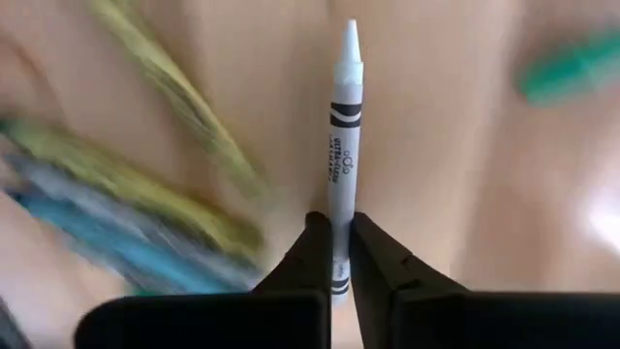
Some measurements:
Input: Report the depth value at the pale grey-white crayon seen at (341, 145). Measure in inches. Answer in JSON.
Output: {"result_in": 3.5}
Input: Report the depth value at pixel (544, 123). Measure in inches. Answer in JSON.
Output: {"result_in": 4.0}
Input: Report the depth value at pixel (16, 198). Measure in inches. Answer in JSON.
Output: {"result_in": 4.1}
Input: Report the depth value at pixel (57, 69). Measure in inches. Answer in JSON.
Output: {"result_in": 3.5}
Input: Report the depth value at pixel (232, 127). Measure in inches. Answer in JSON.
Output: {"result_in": 3.9}
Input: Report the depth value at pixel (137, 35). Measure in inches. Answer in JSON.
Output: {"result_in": 3.4}
